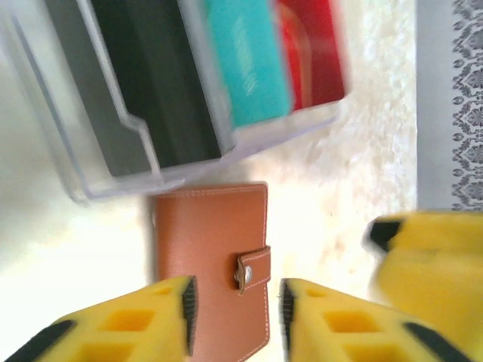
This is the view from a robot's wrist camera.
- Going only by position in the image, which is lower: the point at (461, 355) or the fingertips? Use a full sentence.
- In the image, the point at (461, 355) appears lower than the fingertips.
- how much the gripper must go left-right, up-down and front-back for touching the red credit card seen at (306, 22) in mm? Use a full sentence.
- The end effector reaches the red credit card with its fingertips after moving 31 mm right, 79 mm up and 87 mm forward.
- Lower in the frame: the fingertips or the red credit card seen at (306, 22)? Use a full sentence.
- The fingertips are lower in the frame.
